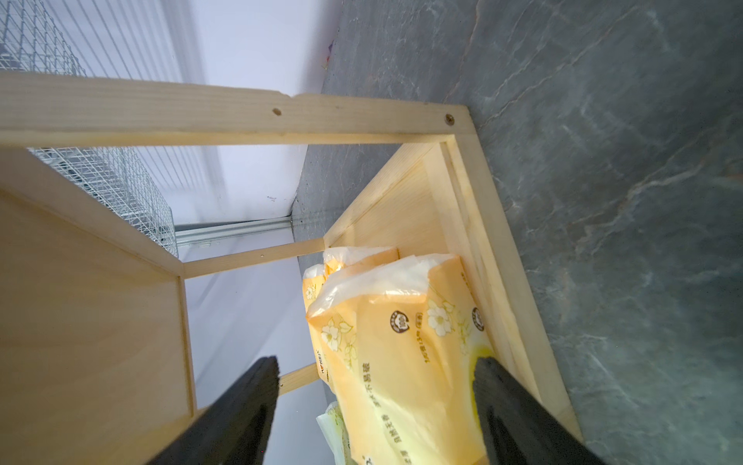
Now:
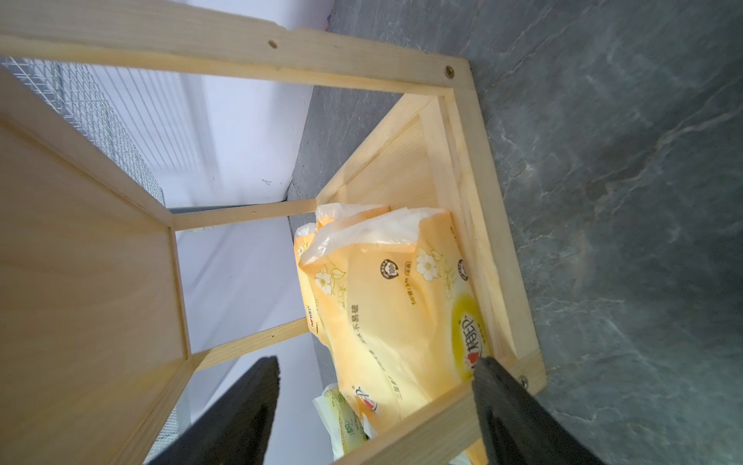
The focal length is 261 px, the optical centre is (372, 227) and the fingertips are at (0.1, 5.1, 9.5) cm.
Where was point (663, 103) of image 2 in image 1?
[632, 157]
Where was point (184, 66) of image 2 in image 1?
[194, 140]
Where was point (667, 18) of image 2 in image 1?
[630, 81]
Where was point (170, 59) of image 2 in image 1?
[181, 136]
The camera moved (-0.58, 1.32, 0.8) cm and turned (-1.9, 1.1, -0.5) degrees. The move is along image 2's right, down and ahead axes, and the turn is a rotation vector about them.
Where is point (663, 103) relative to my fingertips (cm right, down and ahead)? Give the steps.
Match in image 1: (632, 157)
Lens distortion: small
With the camera's turn undone = (632, 157) rotated by (1.9, -1.1, 0.5) degrees = (625, 151)
Shift in y = 151 − 103 = 48 px
Pixels from centre = 151 − 227 = -76 px
Depth = (focal length × move down − pixels from centre × move ahead) / shift = (261 × 1.32 − (-76) × 0.8) / 48 = (344.52 − (-60.8)) / 48 = 405.32 / 48 = 8.4 cm
Right of the camera ≈ 9.4 cm
Down from the camera ≈ -3.7 cm
Offset = (right, down, depth) − fingertips = (9.4, -3.7, 8.4) − (0.1, 5.1, 9.5) = (9.3, -8.8, -1.1) cm
If I closed now, would that point be between the fingertips? no
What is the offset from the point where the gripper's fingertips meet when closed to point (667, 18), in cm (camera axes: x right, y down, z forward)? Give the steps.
Match in image 1: (630, 81)
Lens distortion: small
With the camera's turn undone = (630, 81) rotated by (1.9, -1.1, 0.5) degrees = (626, 75)
Shift in y = 75 − 18 = 57 px
Pixels from centre = 75 − 227 = -152 px
Depth = (focal length × move down − pixels from centre × move ahead) / shift = (261 × 1.32 − (-152) × 0.8) / 57 = (344.52 − (-121.6)) / 57 = 466.12 / 57 = 8.2 cm
Right of the camera ≈ 9.3 cm
Down from the camera ≈ -6.1 cm
Offset = (right, down, depth) − fingertips = (9.3, -6.1, 8.2) − (0.1, 5.1, 9.5) = (9.2, -11.2, -1.3) cm
If I closed now, would that point be between the fingertips? no
